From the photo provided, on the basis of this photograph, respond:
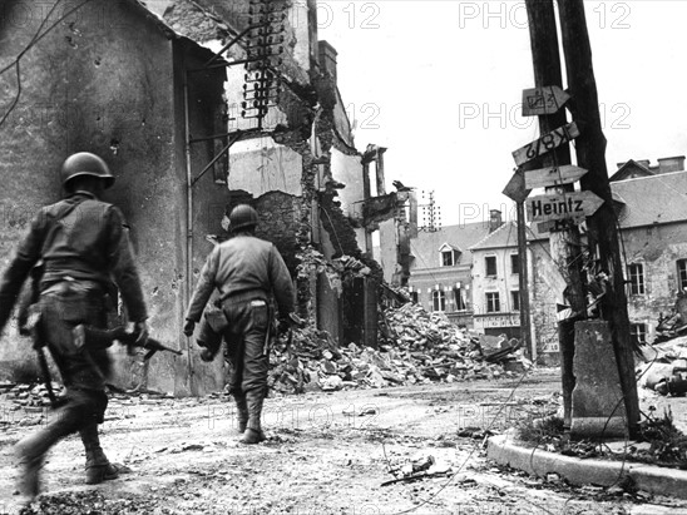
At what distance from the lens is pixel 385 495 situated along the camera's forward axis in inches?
166

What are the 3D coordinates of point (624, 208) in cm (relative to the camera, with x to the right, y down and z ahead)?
(1679, -292, 4327)

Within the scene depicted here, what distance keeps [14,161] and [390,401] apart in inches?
326

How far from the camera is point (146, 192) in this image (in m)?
13.8

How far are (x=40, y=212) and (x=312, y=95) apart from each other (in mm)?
17405

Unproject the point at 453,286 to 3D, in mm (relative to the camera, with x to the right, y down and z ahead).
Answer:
(9457, 2488, 62300)

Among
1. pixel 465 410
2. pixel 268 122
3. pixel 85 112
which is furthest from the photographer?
pixel 268 122

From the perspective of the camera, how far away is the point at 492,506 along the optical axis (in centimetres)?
395

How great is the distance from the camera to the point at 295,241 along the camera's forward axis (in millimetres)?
19137

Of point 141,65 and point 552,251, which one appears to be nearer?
point 552,251

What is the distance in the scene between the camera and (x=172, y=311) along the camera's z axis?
13.4 meters

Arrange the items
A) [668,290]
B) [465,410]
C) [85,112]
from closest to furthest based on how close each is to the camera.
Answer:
[465,410] → [85,112] → [668,290]

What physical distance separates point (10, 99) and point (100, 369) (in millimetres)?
11200

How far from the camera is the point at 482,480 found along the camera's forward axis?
4.69m

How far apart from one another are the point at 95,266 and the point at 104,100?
34.0 feet

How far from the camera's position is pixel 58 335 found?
158 inches

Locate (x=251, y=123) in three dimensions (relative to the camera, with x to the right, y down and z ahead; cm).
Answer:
(-287, -417, 2234)

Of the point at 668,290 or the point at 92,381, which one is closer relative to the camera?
the point at 92,381

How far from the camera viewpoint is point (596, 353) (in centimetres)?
539

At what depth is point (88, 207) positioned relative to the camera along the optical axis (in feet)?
14.1

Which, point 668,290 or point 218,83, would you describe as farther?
point 668,290

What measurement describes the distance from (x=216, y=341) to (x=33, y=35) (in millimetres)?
9873

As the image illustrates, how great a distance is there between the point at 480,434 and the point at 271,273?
2.44m
